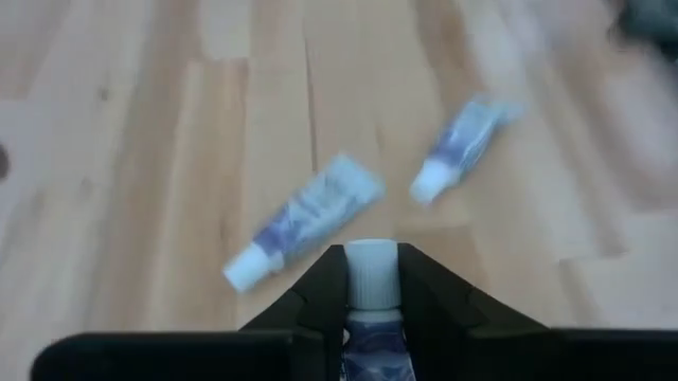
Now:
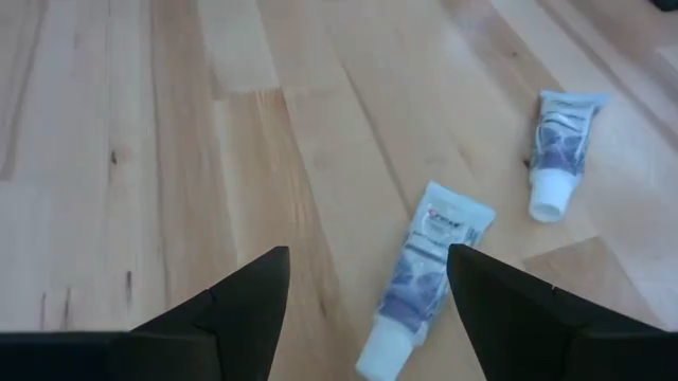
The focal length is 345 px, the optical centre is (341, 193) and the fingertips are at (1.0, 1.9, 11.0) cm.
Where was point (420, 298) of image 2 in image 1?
[284, 235]
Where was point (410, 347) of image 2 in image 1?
[265, 268]
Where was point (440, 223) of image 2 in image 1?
[328, 187]
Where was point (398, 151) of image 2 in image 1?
[324, 124]
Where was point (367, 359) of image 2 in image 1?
[233, 269]
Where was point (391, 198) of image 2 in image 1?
[304, 160]
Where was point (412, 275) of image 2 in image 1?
[286, 218]
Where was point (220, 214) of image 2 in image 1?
[169, 148]
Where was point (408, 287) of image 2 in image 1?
[279, 225]
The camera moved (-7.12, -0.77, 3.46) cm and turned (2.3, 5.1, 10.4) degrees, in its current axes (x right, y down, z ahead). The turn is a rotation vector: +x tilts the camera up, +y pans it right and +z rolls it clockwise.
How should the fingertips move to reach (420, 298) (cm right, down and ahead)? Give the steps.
Same point in image 1: (284, 235)
Lens distortion: small
With the camera's turn undone = (284, 235) rotated by (-2.3, -5.1, -10.4) degrees = (262, 263)
Disparity in x = 262 - 420 = -158 px
Pixels from centre = 262 - 341 = -79 px
Depth = (focal length × move right - pixels from centre × move ahead) / disparity = (345 × (-7.12) - (-79) × 3.46) / (-158) = (-2456.4 - (-273.34)) / (-158) = -2183.06 / (-158) = 13.8 cm
Right of the camera = (x - centre x) × depth / focal length = (420 - 341) × 13.8 / 345 = 3.2 cm
Down from the camera = (y - centre y) × depth / focal length = (298 - 193) × 13.8 / 345 = 4.2 cm
From the fingertips = (right, down, depth) - fingertips = (3.2, 4.2, 13.8) - (1.0, 1.9, 11.0) = (2.2, 2.3, 2.8) cm
Between the fingers? no
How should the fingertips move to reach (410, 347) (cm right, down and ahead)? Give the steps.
Same point in image 1: (265, 268)
Lens distortion: small
With the camera's turn undone = (265, 268) rotated by (-2.3, -5.1, -10.4) degrees = (248, 300)
Disparity in x = 248 - 410 = -162 px
Pixels from centre = 248 - 341 = -93 px
Depth = (focal length × move right - pixels from centre × move ahead) / disparity = (345 × (-7.12) - (-93) × 3.46) / (-162) = (-2456.4 - (-321.78)) / (-162) = -2134.62 / (-162) = 13.2 cm
Right of the camera = (x - centre x) × depth / focal length = (410 - 341) × 13.2 / 345 = 2.6 cm
Down from the camera = (y - centre y) × depth / focal length = (347 - 193) × 13.2 / 345 = 5.9 cm
From the fingertips = (right, down, depth) - fingertips = (2.6, 5.9, 13.2) - (1.0, 1.9, 11.0) = (1.6, 4.0, 2.2) cm
Between the fingers? no
